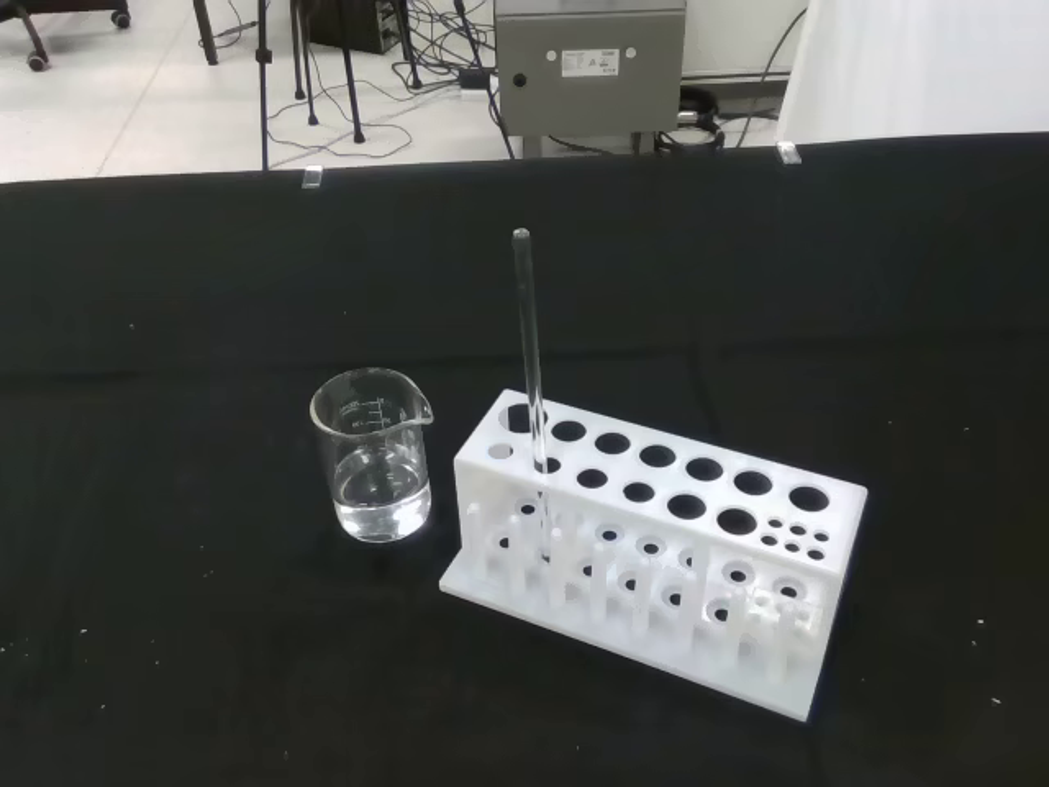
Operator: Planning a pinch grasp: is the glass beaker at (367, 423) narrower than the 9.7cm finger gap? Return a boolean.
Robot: true
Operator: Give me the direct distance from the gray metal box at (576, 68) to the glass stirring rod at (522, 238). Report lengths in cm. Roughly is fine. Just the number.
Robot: 203
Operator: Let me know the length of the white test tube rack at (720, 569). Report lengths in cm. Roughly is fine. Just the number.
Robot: 23
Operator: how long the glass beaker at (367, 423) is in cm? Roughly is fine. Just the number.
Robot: 11
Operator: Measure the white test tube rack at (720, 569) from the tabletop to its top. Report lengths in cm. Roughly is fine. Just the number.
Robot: 9
